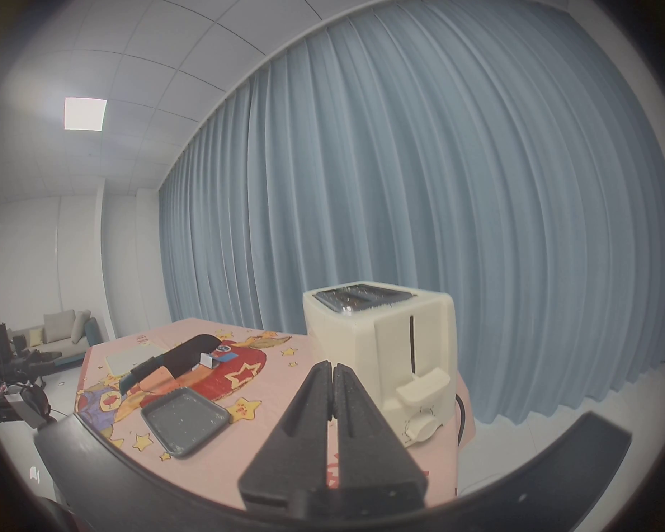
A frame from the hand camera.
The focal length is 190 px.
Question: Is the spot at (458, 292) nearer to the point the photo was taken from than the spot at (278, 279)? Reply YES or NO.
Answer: YES

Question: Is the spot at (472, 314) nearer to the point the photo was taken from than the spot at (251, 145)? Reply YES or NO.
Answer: YES

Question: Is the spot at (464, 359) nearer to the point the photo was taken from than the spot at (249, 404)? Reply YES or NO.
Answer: NO

